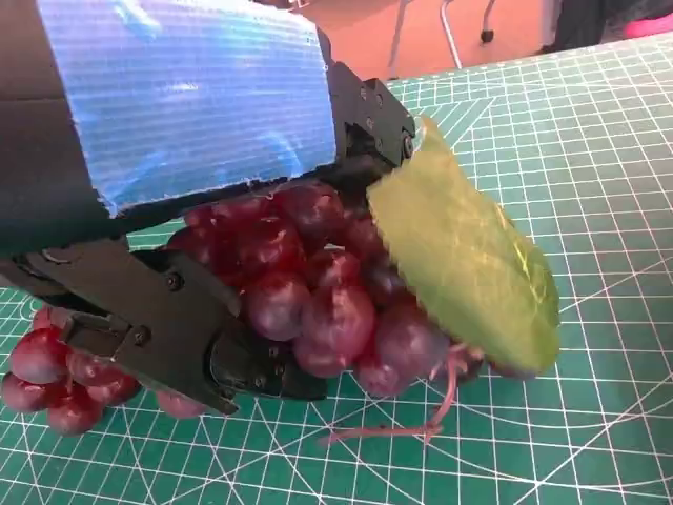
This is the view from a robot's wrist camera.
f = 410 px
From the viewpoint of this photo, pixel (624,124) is 19.0 centimeters away.
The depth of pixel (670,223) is 14.8 centimeters.
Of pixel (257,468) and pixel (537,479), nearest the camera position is pixel (537,479).
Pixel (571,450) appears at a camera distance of 10.9 centimeters.
